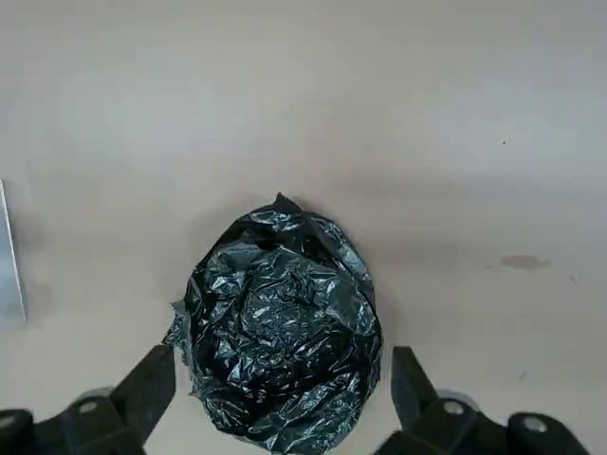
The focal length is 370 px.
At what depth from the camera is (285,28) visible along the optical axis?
50.8 cm

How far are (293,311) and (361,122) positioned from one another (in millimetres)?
306

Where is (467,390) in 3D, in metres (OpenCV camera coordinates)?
(0.280, 0.273, 0.632)

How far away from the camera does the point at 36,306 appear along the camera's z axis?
1.946 feet

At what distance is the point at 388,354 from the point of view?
0.62 m

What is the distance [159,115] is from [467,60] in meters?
0.45

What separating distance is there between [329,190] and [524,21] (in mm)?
357

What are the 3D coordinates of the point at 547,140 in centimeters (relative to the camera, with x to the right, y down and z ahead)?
(36.1, -13.7, 54.4)

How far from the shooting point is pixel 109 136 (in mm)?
536

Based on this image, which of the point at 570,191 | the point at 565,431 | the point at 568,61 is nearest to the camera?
the point at 565,431

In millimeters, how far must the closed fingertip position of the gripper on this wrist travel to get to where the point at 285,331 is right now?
449

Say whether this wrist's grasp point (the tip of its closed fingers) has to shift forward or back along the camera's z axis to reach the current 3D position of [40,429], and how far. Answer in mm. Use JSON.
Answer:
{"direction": "back", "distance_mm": 59}

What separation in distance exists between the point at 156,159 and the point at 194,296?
21.1 cm

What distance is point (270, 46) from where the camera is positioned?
51.2cm

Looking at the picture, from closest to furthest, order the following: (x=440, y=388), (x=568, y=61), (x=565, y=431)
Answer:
1. (x=565, y=431)
2. (x=568, y=61)
3. (x=440, y=388)

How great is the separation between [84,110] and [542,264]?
2.422ft

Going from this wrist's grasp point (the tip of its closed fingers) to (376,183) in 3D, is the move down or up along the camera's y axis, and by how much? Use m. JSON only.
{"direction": "up", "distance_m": 0.125}

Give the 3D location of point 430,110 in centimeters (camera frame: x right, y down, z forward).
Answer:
(18.1, -17.8, 53.2)

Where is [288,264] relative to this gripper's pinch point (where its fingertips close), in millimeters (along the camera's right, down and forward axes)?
(-11, -12, 286)

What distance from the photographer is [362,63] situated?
0.52 metres

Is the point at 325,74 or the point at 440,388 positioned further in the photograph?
the point at 440,388

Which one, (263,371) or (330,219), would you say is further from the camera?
(263,371)

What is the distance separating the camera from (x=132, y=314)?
1.959 ft

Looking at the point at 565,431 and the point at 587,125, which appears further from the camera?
the point at 587,125

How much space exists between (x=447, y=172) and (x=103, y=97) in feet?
1.69

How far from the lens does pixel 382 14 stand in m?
0.51

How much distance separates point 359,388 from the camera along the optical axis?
55.5 cm
